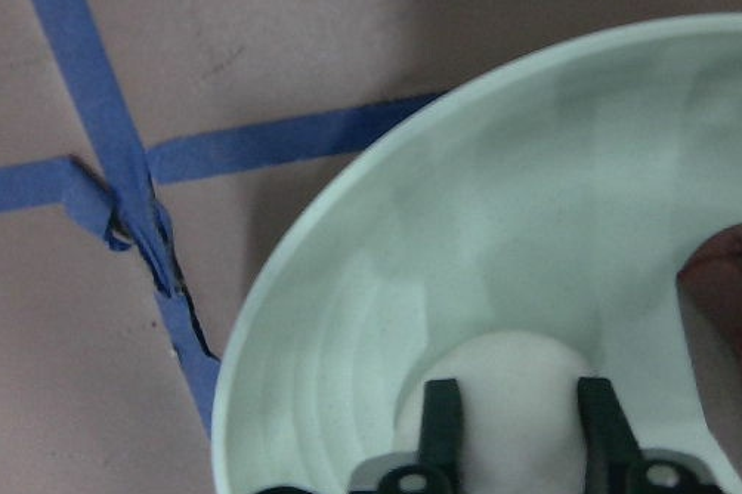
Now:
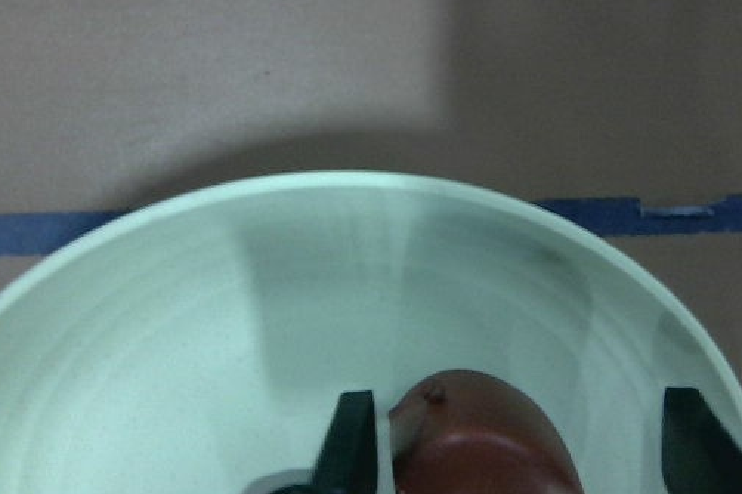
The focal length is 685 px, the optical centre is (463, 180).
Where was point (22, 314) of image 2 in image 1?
[329, 224]
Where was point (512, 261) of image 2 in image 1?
out of view
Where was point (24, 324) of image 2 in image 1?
[328, 234]
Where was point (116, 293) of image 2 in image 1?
[397, 191]
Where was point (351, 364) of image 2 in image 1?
[624, 231]
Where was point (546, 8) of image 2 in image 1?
out of view
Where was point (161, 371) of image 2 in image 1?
[439, 263]
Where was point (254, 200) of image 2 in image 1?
[556, 70]
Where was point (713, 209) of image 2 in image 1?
out of view
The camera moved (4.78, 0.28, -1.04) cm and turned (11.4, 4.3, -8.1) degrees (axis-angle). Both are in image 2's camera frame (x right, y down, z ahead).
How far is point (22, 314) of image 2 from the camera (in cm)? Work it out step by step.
Match in image 1: (329, 224)
Lens distortion: small
With the camera's turn undone = (329, 224) rotated by (-11.4, -4.3, 8.1) degrees = (255, 342)
Disparity in x = 255 - 22 = 233 px
Pixels from centre = 255 - 463 = -208 px
Depth = (focal length × move right - pixels from centre × move ahead) / disparity = (685 × 4.78 - (-208) × (-1.04)) / 233 = (3274.3 - 216.32) / 233 = 3057.98 / 233 = 13.1 cm
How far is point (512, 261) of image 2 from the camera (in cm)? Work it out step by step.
Match in image 1: out of view, so can't triangulate
Estimated depth ≈ 15.5 cm
